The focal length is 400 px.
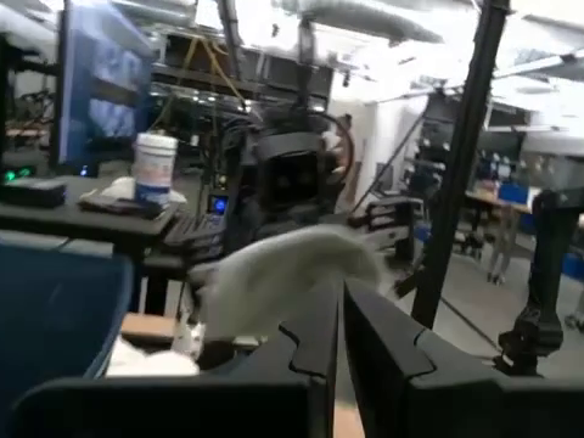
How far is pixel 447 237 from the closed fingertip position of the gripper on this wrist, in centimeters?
64.5

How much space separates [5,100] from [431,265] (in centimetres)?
104.3

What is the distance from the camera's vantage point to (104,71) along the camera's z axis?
3.342 feet

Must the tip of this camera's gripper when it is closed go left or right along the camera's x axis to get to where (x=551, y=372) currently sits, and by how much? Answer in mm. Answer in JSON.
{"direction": "right", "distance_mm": 1899}

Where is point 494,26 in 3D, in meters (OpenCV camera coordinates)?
(0.320, -0.305, 0.615)

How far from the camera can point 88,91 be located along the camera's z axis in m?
0.950

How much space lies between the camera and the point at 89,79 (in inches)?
37.37

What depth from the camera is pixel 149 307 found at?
105.9cm

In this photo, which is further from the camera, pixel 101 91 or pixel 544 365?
pixel 544 365

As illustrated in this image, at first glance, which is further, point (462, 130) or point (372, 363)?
point (462, 130)

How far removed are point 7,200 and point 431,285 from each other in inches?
39.60

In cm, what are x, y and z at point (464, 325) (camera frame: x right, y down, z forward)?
(152.6, 94.4, 343.8)

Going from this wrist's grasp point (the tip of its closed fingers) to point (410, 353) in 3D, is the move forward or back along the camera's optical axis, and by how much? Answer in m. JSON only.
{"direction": "back", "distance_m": 0.045}

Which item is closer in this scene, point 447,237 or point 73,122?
point 447,237

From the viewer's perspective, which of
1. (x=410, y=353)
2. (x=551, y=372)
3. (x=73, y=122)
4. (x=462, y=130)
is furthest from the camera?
(x=551, y=372)

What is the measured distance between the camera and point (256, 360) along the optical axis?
6.3 cm

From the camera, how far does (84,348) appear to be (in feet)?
1.390

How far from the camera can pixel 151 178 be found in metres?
1.157

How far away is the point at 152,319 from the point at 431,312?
1.817ft

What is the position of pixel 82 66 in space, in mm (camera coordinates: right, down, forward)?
(-476, -347, 902)

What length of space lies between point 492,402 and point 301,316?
0.152 feet

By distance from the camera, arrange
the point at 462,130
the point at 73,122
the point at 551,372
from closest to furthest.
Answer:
the point at 462,130
the point at 73,122
the point at 551,372

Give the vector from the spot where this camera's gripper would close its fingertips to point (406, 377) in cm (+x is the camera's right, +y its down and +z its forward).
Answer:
(0.5, 0.4, -5.0)

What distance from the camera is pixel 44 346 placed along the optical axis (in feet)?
1.380

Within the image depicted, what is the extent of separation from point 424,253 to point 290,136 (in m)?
0.502

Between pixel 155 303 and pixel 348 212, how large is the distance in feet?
2.937

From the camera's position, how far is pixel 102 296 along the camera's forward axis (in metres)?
0.418
